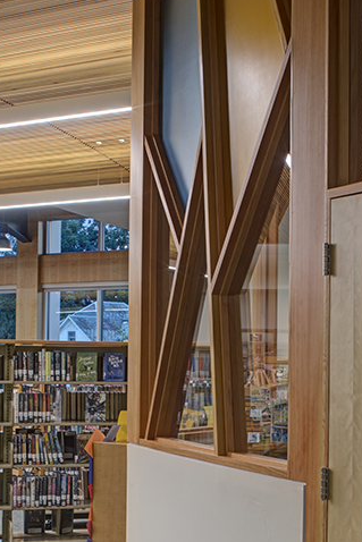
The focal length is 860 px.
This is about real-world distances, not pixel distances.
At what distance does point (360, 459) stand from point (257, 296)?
1.17 metres

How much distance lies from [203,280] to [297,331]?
1238 mm

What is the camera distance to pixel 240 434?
4612 mm

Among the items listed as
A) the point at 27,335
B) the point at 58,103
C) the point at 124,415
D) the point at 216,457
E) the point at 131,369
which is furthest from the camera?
the point at 27,335

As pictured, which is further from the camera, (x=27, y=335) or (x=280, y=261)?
(x=27, y=335)

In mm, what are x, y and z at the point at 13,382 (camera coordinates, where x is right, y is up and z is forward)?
(-1474, -981, 7485)

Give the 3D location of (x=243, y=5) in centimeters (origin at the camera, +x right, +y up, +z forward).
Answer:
(34, 146, 487)

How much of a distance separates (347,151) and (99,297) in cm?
1208

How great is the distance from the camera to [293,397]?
4.06m

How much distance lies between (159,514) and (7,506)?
262 centimetres

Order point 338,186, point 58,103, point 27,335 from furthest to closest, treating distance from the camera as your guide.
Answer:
point 27,335 → point 58,103 → point 338,186

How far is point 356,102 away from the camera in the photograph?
3.98 metres

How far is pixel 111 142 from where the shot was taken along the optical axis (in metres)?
11.4

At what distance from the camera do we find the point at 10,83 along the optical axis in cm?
990

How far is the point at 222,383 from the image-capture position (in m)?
4.77

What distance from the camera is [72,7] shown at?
7.94m

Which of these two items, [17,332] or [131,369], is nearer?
[131,369]

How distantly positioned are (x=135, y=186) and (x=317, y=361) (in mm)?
2391

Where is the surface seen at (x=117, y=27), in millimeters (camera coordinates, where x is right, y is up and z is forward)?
(-610, 2315, 8366)

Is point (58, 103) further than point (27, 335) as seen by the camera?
No

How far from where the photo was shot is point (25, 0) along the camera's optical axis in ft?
25.5

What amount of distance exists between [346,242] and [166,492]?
6.99ft

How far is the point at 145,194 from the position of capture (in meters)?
5.79
